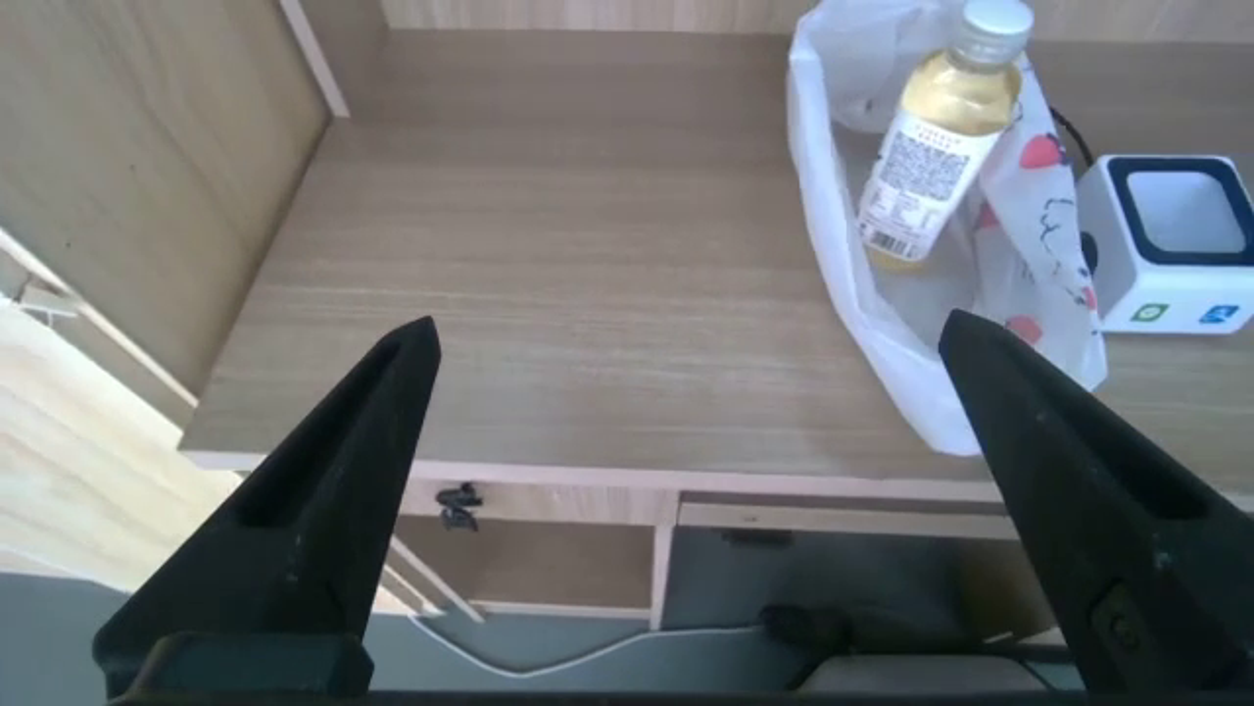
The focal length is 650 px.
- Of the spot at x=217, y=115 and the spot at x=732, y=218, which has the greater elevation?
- the spot at x=217, y=115
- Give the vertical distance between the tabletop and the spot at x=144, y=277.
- 63mm
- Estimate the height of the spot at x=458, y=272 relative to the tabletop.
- 0mm
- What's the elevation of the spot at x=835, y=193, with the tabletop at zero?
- 91mm
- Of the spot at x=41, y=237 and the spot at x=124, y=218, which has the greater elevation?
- the spot at x=41, y=237
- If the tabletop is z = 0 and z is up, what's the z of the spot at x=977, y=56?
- 166mm
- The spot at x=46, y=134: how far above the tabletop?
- 156mm
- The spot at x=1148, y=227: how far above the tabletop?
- 62mm
